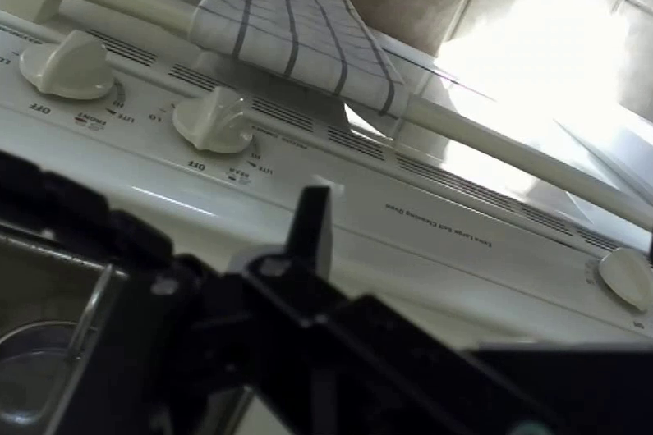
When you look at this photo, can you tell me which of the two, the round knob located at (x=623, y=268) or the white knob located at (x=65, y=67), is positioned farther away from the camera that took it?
the round knob
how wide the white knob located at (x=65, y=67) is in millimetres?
about 43 mm
